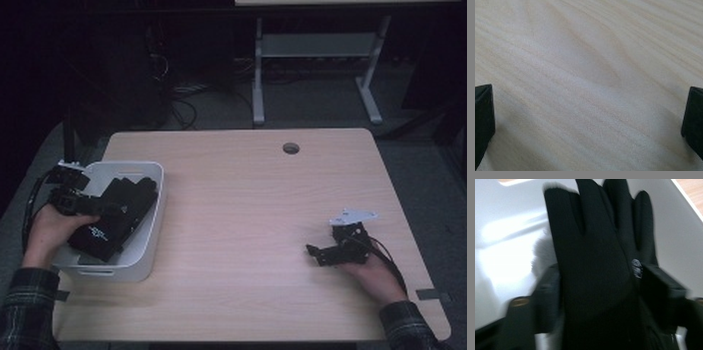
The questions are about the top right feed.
Q1. Give the depth of the table @ (565, 33) relative to the camera. Reply in plain English.
A1. 5.0 inches or so.

Q2. What distance separates point (608, 87) from the camera? Reply in plain English.
A2. About 4.5 inches.

Q3. i need the depth for point (525, 33)
Reply in plain English.
A3. 4.9 inches.

Q4. distance from camera to point (594, 80)? Reply in plain English.
A4. It's 4.5 inches away.

Q5. Identify the one closer to the camera: point (600, 113) or point (610, 28). Reply in plain English.
A5. The closer one is point (600, 113).

Q6. What's the camera's distance to point (686, 56)? Reply in plain English.
A6. Maybe 5.0 inches.

Q7. Quick one: depth of point (652, 70)? Reply in plain English.
A7. About 4.7 inches.

